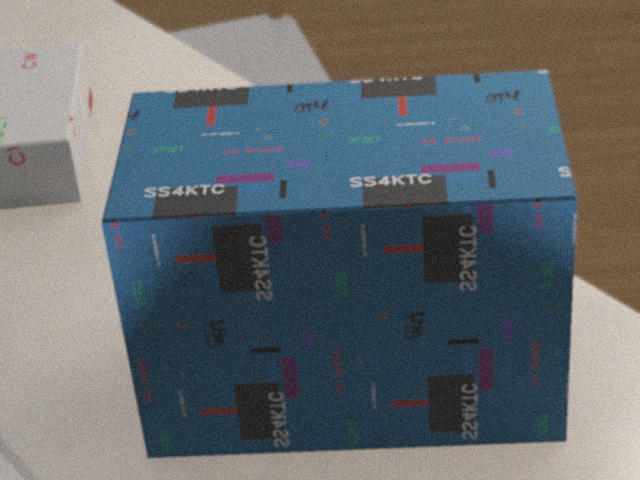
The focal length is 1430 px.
> Now determine: point (41,81) or the box at (345,264), which is farther from the camera?
Point (41,81)
> Estimate, in the real 3D scene, the distance from point (391,240) to the box at (345,264). (Unit: mm) Roughly is fine.
Approximately 14mm
> In this image, which is closer: point (115,135) or point (422,385)?
Point (422,385)
> How far off is point (379,249) from whoever took this picture? (Unit: mm) Roughly is fine.
Approximately 363mm
> I'd like the distance from the camera to point (465,231). (Unit: mm) Roughly is fine.
Approximately 359mm
> Give me the direct distance from point (422,385) to point (115,135). (Unit: mm) Roughly is fine.
Approximately 212mm
